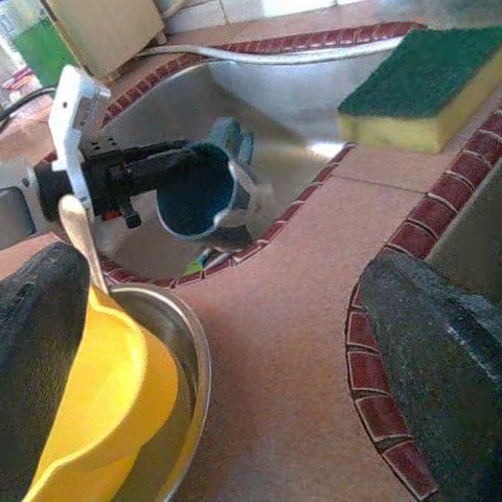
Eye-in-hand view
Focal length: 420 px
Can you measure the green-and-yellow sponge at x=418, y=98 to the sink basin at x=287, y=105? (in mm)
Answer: 296
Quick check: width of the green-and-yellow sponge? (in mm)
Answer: 98
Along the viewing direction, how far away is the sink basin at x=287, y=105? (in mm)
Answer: 529
